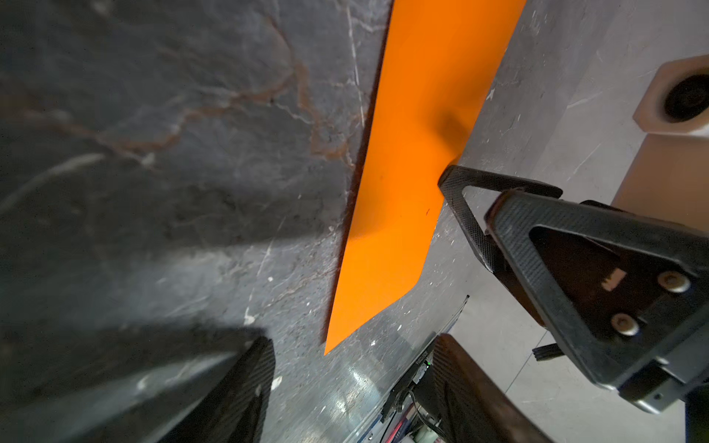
Quick one: depth of the point at (x=215, y=227)? (Unit: inches) Answer in JSON.
Answer: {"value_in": 2.4}
From this vantage point, how far off is the point at (x=404, y=211)? (Unit: inches) Answer in JSON.
Answer: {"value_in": 5.4}
Quick one: depth of the point at (x=344, y=381)? (Unit: inches) Answer in JSON.
Answer: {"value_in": 7.4}
Is the point at (x=524, y=129) less than 22 inches away from where the picture was taken? Answer in JSON.
Answer: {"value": true}
Let me know the depth of the point at (x=610, y=314). (Unit: inches) Answer in JSON.
Answer: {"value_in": 3.9}
The point at (x=531, y=50) or the point at (x=406, y=120): which one is nearer the camera? Answer in JSON.
Answer: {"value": "point at (x=406, y=120)"}
Please estimate how far the point at (x=524, y=129) lies from the point at (x=531, y=50). (Unit: inches) Answer in JSON.
Answer: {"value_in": 4.7}
Tell me the distance between the point at (x=404, y=211) and the point at (x=406, y=120). (Unit: inches) Answer in JSON.
Answer: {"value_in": 2.0}
